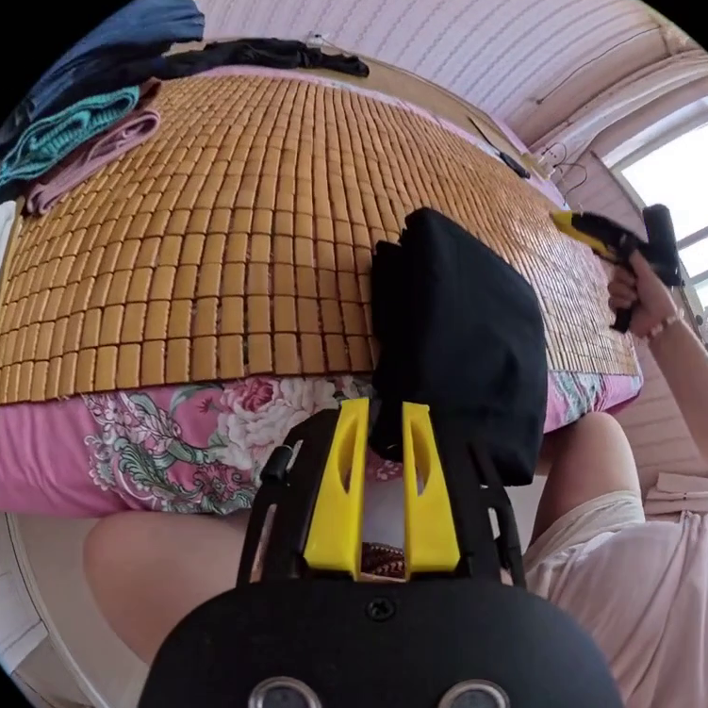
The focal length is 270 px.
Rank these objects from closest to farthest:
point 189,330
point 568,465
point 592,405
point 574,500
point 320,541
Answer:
point 320,541, point 189,330, point 574,500, point 568,465, point 592,405

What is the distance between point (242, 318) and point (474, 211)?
51.0cm

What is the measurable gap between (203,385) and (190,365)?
0.068ft

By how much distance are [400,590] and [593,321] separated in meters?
0.882

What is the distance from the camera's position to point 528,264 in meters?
0.493

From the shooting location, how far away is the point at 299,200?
1.013ft

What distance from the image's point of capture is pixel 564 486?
320mm

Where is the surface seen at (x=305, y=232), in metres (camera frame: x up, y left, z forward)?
(0.139, 0.057, 0.291)

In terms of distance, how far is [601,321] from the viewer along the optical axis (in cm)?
61.6

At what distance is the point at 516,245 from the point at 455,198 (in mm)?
171

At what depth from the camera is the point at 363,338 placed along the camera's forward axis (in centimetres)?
27.3

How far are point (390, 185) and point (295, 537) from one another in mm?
482

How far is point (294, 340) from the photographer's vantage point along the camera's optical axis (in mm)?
241

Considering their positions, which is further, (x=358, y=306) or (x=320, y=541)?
(x=358, y=306)

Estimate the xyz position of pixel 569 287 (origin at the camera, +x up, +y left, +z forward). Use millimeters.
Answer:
(212, -576, 569)

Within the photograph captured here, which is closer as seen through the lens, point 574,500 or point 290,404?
point 290,404

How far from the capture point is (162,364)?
0.645 feet

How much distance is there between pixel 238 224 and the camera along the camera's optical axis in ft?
0.872

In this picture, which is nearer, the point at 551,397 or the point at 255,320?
the point at 255,320

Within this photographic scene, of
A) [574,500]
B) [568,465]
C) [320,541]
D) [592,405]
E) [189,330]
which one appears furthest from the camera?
[592,405]

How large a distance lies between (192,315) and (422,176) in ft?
1.577

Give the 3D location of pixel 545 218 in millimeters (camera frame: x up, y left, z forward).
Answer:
(502, -628, 710)

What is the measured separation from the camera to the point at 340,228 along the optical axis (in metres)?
0.315
